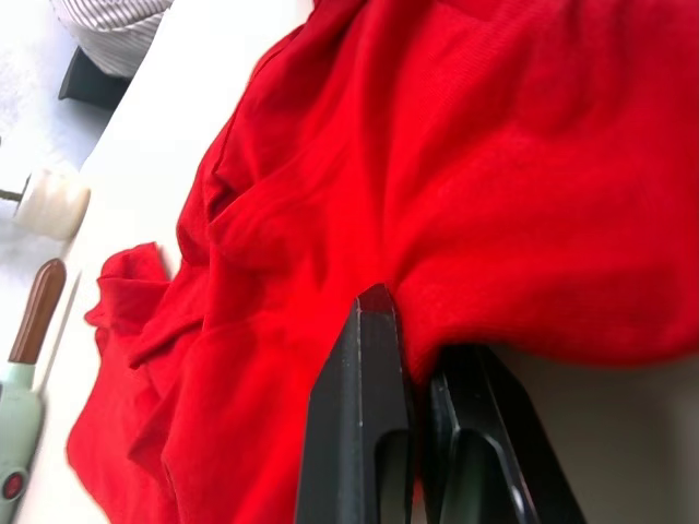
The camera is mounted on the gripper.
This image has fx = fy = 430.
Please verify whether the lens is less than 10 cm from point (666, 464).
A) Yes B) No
A)
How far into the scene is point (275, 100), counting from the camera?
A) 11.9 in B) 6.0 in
B)
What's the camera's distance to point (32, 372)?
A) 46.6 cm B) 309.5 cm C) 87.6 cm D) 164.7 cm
A)
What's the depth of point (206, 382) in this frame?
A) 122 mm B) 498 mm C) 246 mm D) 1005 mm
A)
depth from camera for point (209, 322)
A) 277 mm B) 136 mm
B)
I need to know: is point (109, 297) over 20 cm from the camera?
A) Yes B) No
A)
